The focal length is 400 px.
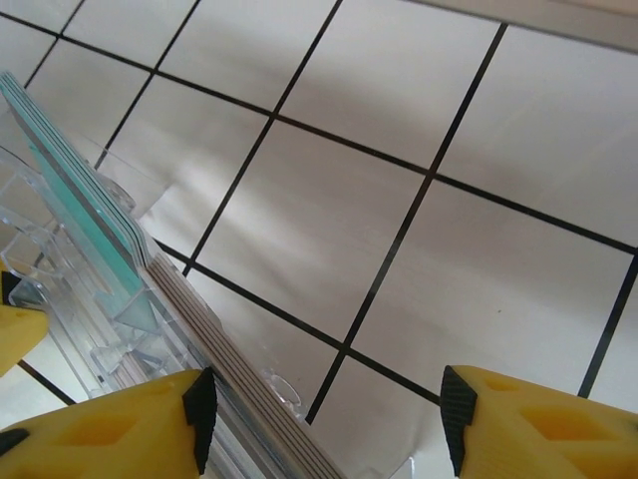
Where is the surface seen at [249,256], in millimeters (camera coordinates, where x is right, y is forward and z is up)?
(-38, 218, -7)

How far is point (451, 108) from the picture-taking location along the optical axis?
8.40 inches

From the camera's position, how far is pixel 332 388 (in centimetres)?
19.1

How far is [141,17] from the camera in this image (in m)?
0.285

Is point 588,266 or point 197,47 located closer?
point 588,266

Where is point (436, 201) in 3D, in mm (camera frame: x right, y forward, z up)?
(60, 202, 22)

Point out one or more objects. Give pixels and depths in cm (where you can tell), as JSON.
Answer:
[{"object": "tray", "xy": [60, 270]}, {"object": "teal cards", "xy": [83, 191], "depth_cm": 11.3}]

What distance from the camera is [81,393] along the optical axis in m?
0.220

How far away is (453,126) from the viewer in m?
0.211

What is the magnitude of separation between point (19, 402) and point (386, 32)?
307 millimetres

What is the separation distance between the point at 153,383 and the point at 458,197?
167 mm

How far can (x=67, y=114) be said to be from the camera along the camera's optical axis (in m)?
0.277

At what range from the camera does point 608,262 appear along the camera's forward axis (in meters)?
0.178

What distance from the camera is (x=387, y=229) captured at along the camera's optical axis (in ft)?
0.671

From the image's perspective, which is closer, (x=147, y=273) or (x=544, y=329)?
(x=147, y=273)

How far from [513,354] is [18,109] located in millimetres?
214

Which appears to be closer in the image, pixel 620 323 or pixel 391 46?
pixel 620 323

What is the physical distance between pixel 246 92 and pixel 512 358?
0.210m
